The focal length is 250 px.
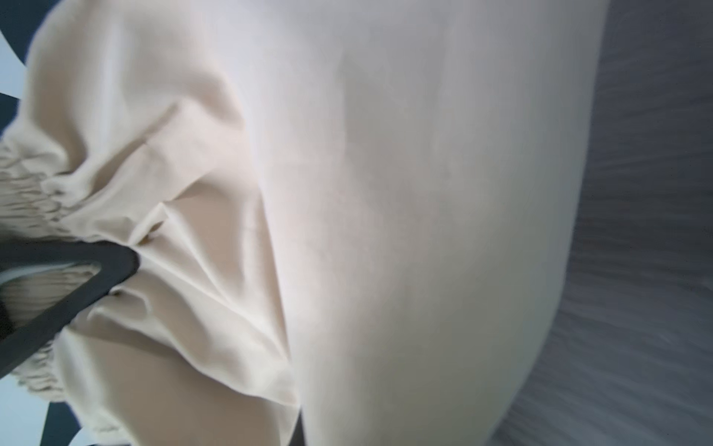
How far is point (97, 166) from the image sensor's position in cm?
11.3

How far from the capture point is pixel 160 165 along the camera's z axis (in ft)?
0.365
